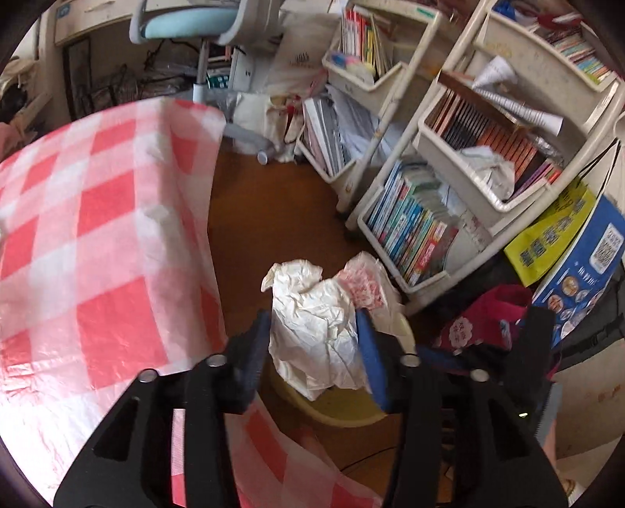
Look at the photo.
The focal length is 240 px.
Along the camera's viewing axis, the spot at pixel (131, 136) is 17.8 centimetres out.
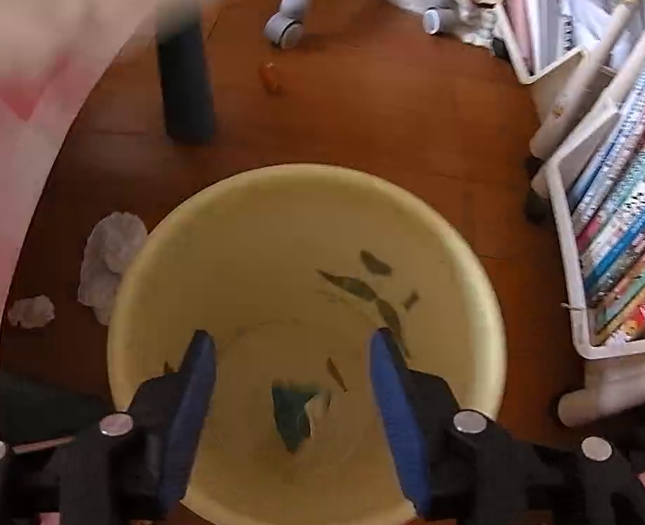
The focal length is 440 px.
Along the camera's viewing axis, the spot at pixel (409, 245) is 27.0 centimetres out.
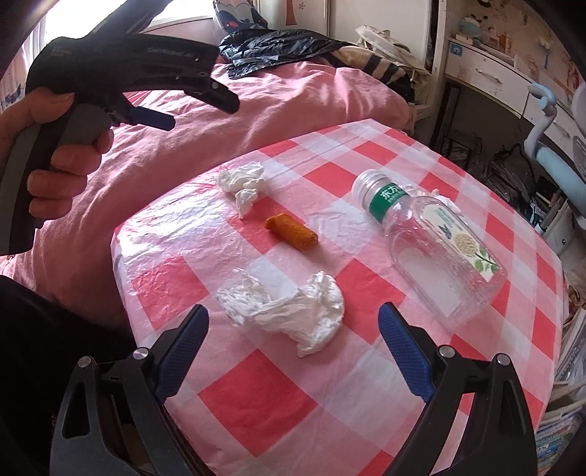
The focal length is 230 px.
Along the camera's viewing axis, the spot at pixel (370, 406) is 11.3 centimetres out.
